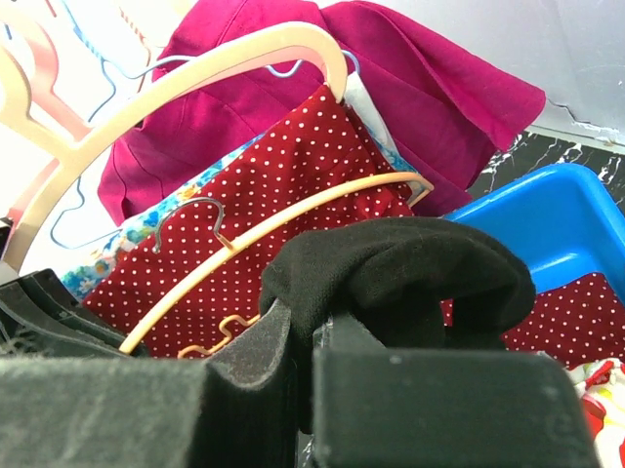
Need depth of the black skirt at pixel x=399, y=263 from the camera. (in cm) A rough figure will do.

11 cm.

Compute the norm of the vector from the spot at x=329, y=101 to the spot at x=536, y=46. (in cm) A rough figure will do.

38 cm.

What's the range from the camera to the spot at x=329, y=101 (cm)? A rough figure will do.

34 cm.

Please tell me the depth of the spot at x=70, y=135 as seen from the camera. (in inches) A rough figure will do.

13 in.

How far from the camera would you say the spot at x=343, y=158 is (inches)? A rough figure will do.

14 in.

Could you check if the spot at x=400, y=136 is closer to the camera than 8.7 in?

Nope.

